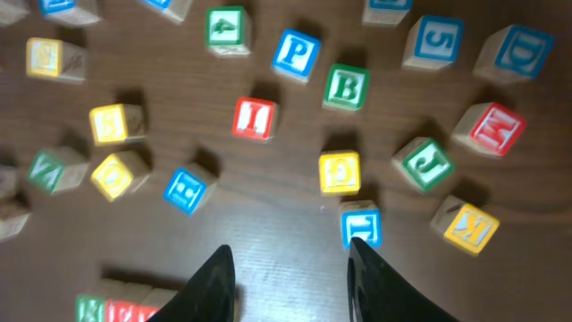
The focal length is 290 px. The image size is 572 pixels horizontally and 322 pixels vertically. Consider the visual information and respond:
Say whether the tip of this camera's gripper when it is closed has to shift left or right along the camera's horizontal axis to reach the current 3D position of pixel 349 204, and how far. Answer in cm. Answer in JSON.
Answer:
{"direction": "right", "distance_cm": 5.7}

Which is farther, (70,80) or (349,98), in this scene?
(70,80)

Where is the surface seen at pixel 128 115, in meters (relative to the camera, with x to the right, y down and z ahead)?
(-0.136, -0.038, 0.254)

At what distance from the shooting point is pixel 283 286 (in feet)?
0.911

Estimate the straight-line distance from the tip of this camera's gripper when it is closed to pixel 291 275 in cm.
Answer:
19.6

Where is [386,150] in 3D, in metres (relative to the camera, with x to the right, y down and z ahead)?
(0.090, -0.008, 0.252)

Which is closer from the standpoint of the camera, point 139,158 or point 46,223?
point 139,158

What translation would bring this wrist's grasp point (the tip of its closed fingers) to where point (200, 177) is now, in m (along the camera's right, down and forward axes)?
(-0.071, -0.019, 0.156)

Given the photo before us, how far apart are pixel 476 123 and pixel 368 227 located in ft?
0.366

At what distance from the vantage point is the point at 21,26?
28.2 centimetres

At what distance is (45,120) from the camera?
11.40 inches

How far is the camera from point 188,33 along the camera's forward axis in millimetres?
263

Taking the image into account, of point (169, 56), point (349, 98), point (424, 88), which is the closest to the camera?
point (349, 98)

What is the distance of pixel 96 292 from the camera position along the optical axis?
280mm

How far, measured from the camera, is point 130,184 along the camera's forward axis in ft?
0.841

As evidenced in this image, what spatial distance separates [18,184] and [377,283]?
14.94 inches

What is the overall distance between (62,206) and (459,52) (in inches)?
15.90

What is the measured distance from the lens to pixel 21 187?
0.989ft

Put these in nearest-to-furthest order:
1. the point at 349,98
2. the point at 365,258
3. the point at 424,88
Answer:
the point at 365,258 < the point at 349,98 < the point at 424,88

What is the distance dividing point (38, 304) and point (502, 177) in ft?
1.579

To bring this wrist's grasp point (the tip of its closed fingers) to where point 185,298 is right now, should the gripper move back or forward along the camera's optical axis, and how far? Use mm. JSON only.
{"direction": "back", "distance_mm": 31}

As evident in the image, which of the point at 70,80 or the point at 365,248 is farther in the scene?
the point at 70,80

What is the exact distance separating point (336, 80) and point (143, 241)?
0.794ft

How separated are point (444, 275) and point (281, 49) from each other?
0.790 feet

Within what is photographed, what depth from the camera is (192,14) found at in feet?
0.853

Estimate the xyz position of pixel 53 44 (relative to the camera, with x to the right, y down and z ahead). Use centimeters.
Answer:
(-19.8, -9.9, 24.8)

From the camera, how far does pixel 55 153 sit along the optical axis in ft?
0.877
